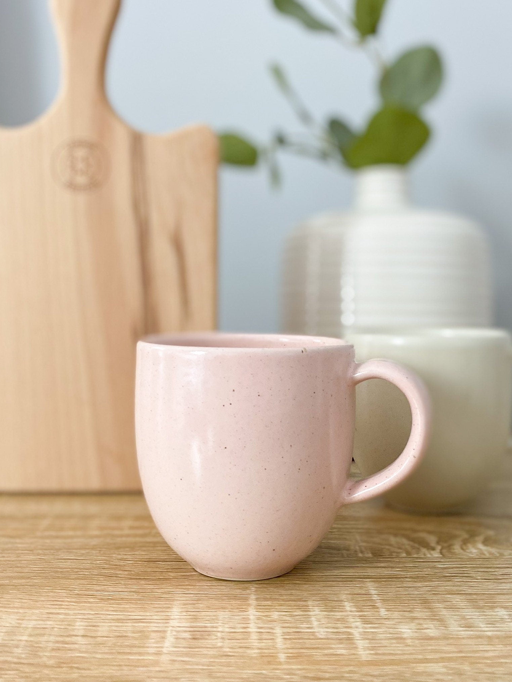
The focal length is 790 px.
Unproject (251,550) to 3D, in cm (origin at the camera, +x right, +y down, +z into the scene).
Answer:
(0, 11, 40)

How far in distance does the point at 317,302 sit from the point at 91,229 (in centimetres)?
24

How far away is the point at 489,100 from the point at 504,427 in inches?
22.0

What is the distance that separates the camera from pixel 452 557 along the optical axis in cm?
46

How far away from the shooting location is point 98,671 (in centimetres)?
33

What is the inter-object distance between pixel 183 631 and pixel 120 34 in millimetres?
760

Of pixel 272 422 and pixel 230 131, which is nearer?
pixel 272 422

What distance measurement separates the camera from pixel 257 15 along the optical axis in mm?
931

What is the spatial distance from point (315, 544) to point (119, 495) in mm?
212

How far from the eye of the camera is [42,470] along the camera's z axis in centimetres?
58

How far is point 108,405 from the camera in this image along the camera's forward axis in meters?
0.58

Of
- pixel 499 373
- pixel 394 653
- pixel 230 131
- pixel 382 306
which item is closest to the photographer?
pixel 394 653

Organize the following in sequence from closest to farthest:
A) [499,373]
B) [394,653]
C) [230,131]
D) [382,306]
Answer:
[394,653]
[499,373]
[382,306]
[230,131]

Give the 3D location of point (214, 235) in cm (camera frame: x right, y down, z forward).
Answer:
(-3, -8, 59)

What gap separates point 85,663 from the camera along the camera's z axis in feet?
1.09

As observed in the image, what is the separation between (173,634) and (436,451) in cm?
22

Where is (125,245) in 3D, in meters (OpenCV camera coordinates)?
(-0.10, -0.07, 0.58)

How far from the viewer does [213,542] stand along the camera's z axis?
40 centimetres

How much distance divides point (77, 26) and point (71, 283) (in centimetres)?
19

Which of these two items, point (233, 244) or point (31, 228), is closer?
point (31, 228)

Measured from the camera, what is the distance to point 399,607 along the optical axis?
1.27 ft

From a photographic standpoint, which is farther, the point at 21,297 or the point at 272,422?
the point at 21,297

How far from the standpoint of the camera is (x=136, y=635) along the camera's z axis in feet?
1.17
